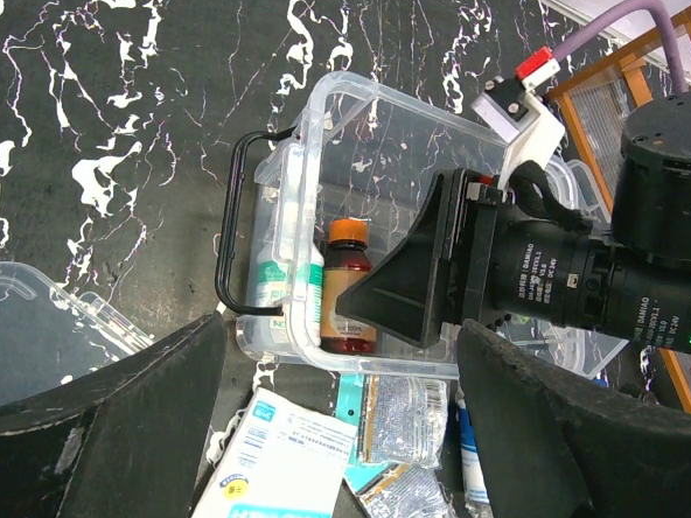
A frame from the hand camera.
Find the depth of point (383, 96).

27.6 centimetres

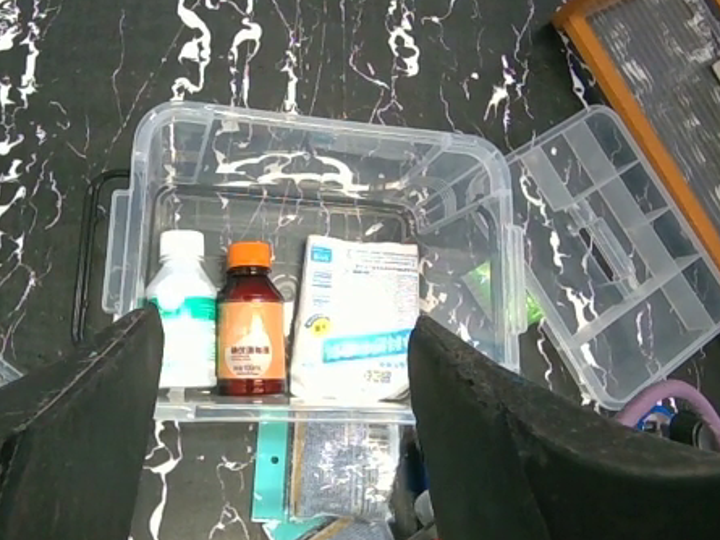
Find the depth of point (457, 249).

43.0 centimetres

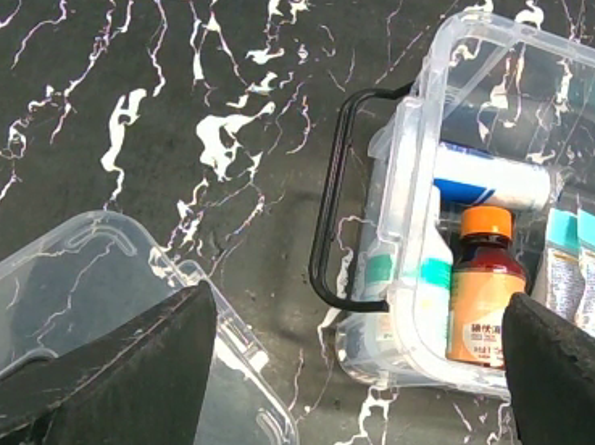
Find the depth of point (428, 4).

42.3 centimetres

